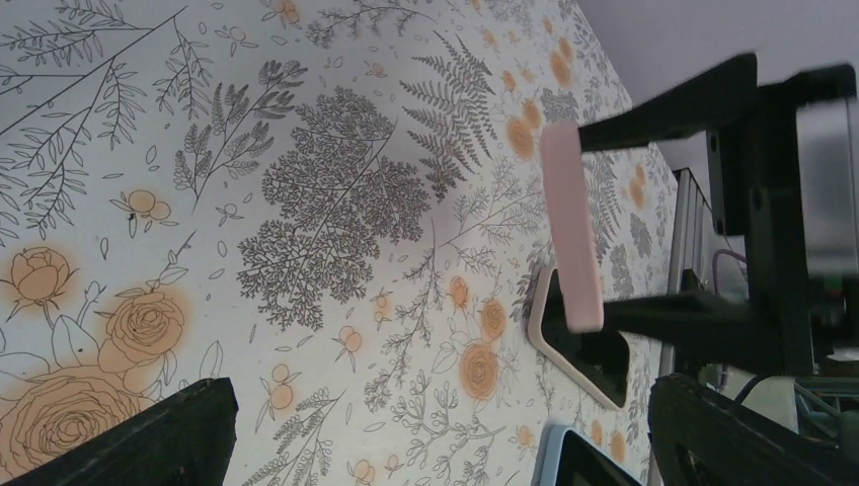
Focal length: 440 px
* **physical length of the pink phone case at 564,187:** 7.3 cm.
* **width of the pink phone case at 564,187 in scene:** 1.3 cm.
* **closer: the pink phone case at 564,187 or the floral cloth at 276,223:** The pink phone case.
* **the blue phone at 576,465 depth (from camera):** 34.1 cm.
